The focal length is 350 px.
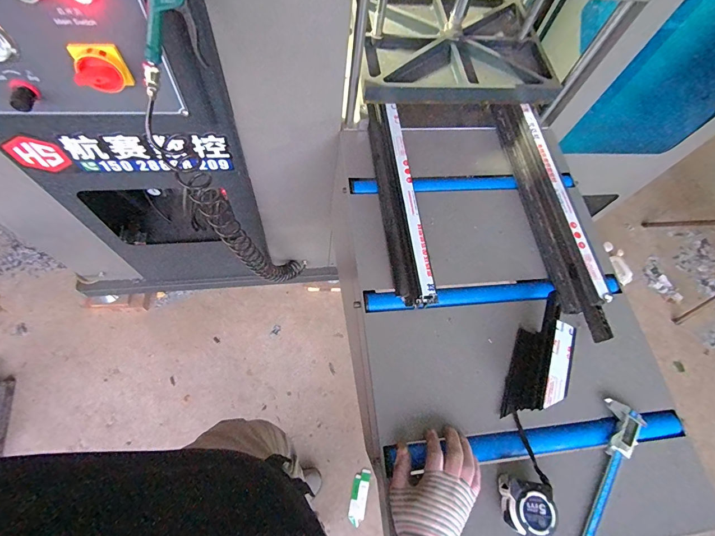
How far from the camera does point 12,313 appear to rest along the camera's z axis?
4.759 ft

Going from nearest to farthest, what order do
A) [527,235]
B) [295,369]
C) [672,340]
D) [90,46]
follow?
[90,46], [527,235], [295,369], [672,340]

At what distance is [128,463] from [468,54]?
3.008 feet

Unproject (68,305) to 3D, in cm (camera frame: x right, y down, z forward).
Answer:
(-123.4, 15.9, 147.7)

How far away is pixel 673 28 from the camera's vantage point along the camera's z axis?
3.422 feet

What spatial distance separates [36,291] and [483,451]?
1.833 metres

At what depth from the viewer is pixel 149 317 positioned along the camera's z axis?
4.912 feet

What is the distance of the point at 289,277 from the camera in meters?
1.335

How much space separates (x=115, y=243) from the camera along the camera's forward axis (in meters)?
1.070

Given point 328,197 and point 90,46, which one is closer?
point 90,46

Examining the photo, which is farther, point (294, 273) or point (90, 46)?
point (294, 273)

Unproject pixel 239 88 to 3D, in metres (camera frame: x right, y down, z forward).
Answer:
(-0.223, -0.339, 0.661)

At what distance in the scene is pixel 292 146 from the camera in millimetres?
796

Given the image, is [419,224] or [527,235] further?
[527,235]

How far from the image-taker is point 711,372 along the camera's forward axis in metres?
1.654

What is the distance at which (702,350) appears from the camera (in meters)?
1.689

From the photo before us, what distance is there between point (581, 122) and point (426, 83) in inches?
35.53

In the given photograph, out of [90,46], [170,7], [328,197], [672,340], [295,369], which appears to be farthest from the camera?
[672,340]

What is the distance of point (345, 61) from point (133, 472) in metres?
0.704

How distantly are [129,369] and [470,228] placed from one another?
144.6 cm

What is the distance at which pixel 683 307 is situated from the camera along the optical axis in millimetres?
1761

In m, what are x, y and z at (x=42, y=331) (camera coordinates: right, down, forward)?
(-1.313, 0.263, 1.444)

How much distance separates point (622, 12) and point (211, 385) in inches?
64.50
